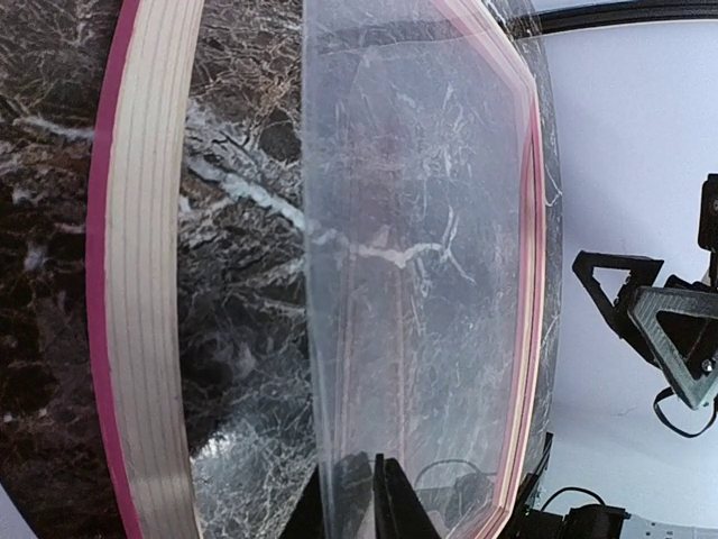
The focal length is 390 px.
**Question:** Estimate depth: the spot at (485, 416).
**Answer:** 0.256 meters

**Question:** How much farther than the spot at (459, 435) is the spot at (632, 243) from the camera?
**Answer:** 0.264 meters

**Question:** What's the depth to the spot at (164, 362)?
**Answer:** 0.081 meters

